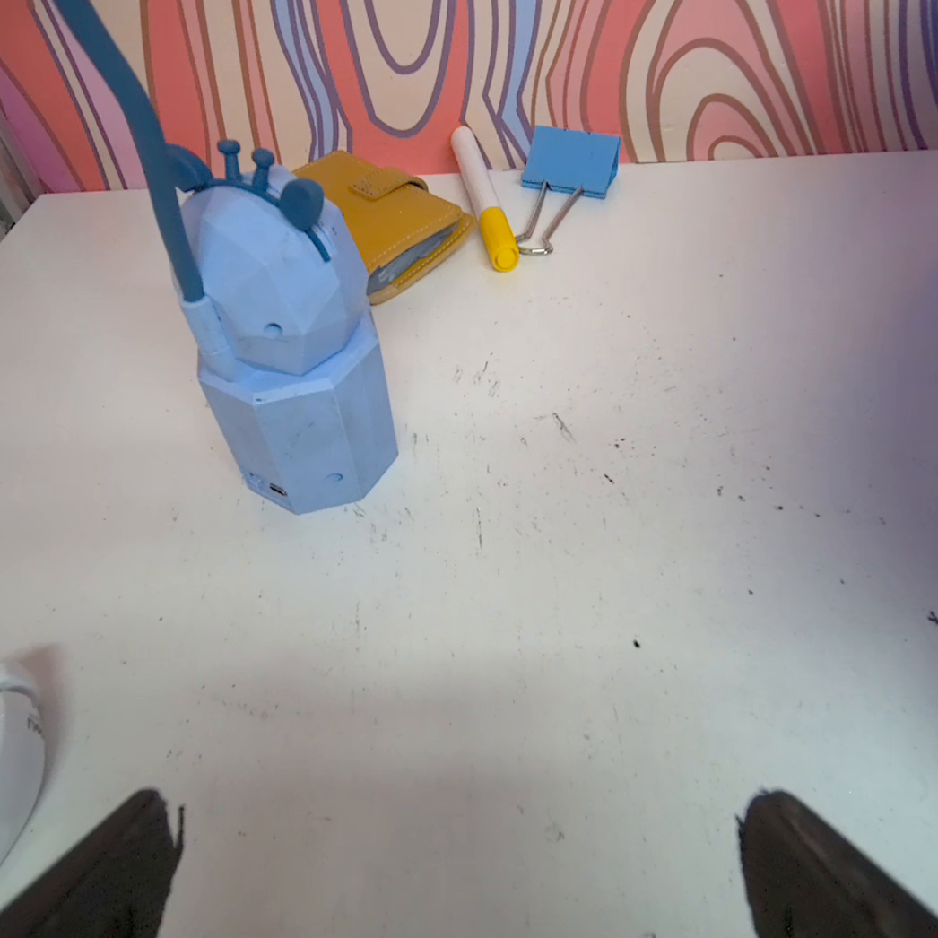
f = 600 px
Q: Could you tell me the side and height adjustment to line the gripper up with the yellow cap? Reply in plain English.
A: To aim the arm at the yellow cap, jog it 0.8 in to the right and 2.3 in up.
Q: how much further does the gripper need to advance to be level with the yellow cap
Reply in plain English.
A: In the pointing direction, the distance still to close between the jaws and the yellow cap is 10.4 in.
